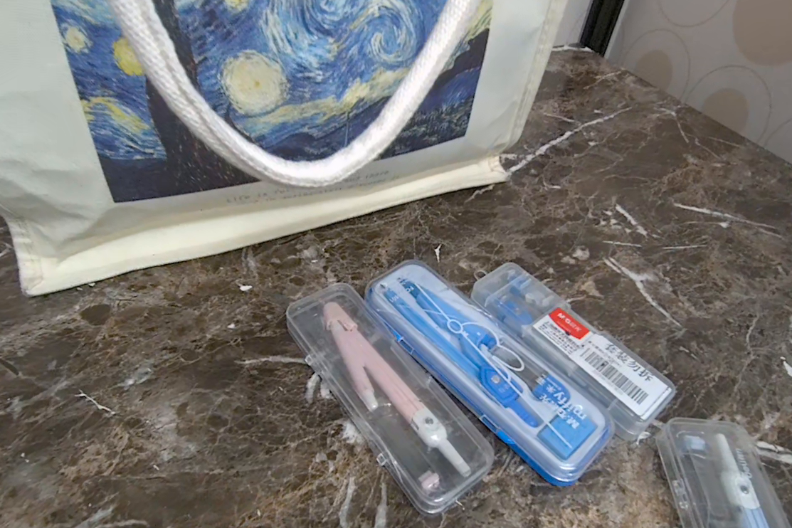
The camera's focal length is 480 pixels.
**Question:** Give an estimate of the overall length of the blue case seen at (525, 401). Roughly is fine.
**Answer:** 156 millimetres

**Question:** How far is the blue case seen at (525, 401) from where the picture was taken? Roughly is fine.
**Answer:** 252 millimetres

